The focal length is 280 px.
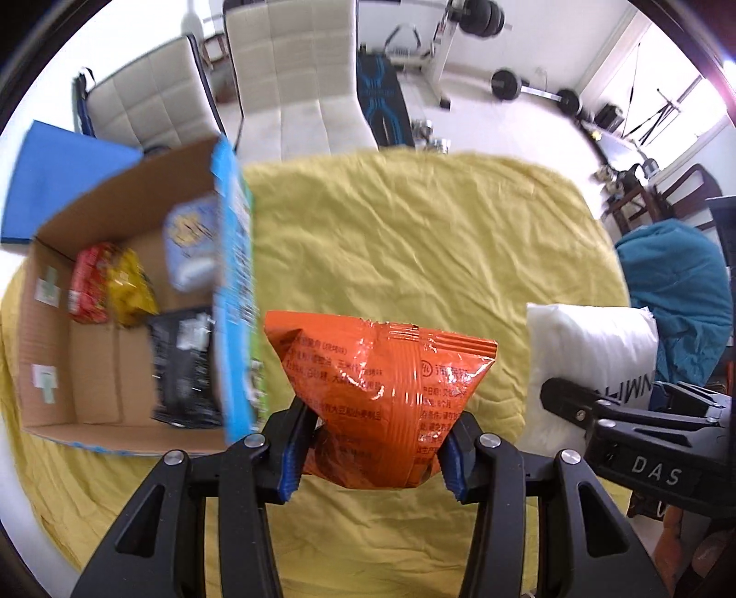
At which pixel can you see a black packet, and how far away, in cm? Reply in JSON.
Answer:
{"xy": [184, 368], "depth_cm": 20.9}

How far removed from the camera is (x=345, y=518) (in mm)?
231

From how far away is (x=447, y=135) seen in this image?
131.3 cm

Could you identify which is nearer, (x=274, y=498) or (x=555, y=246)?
(x=274, y=498)

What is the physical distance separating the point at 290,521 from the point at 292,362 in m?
0.256

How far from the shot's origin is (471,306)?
0.982 feet

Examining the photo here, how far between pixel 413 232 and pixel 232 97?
1.840 m

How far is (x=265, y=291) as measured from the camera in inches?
10.97

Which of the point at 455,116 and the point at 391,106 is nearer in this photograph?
the point at 391,106

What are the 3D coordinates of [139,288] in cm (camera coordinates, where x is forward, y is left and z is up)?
(22.8, 25.2, 2.5)

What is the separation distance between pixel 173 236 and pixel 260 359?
16.2 centimetres

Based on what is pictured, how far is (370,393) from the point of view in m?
0.075

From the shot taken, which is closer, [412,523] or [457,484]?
[457,484]

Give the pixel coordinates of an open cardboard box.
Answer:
(88, 405)

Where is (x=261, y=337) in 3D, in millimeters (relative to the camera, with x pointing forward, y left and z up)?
(267, 109, -26)

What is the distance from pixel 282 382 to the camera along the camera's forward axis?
261 mm

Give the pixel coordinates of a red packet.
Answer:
[88, 285]

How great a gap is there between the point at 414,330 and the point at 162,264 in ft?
1.072

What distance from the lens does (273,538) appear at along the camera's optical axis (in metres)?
0.217

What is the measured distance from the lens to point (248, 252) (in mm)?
265

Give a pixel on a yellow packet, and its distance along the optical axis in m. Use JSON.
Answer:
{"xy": [129, 295], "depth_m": 0.219}

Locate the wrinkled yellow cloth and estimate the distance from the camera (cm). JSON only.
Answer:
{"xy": [414, 239], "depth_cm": 30.9}
